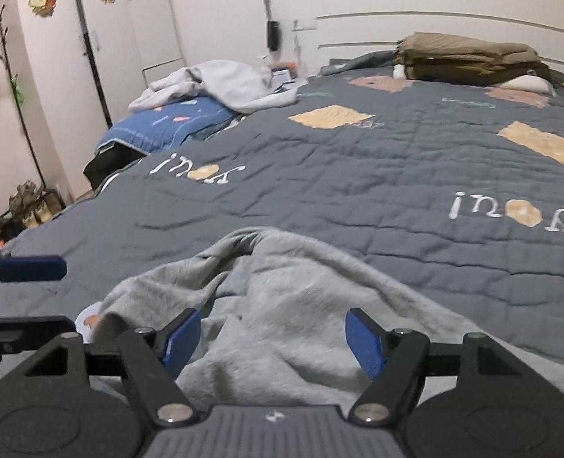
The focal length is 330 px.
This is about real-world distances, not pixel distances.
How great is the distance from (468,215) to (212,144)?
55.9 cm

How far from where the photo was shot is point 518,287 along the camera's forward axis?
27.9cm

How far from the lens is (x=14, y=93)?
1445 mm

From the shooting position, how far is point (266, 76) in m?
1.21

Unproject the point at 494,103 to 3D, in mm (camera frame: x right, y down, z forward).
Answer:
(672, -397, 850)

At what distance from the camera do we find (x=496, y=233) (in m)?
0.35

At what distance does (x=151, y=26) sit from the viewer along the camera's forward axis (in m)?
1.90

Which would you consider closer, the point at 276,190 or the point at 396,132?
the point at 276,190

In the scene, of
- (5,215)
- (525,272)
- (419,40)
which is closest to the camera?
(525,272)

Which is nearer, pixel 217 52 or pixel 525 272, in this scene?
pixel 525 272

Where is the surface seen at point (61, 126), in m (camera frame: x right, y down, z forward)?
(-1.267, -0.600, 1.572)

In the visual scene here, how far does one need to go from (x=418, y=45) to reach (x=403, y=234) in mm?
1138

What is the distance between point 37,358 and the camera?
6.3 centimetres

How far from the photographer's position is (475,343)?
0.08m

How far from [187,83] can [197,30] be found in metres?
1.37

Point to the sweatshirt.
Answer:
(277, 306)

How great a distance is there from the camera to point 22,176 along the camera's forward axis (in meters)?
1.71

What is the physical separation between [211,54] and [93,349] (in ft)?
8.01
